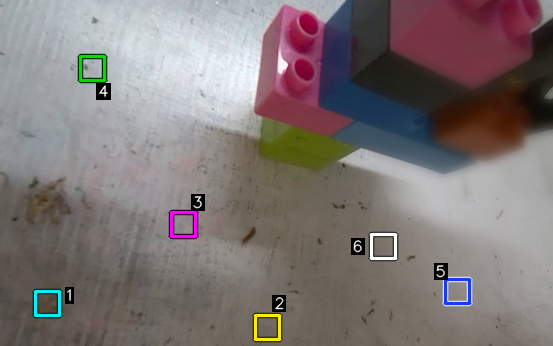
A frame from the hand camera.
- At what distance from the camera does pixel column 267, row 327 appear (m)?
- The depth is 0.166m.
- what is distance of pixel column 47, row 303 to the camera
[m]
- 0.144m from the camera.
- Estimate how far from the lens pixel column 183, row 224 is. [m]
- Depth: 0.164m.
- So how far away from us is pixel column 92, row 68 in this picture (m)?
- Roughly 0.166m.
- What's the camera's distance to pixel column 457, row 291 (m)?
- Roughly 0.204m from the viewpoint.
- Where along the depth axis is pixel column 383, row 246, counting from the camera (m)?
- Estimated at 0.194m.
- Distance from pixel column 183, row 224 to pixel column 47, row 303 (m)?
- 0.048m
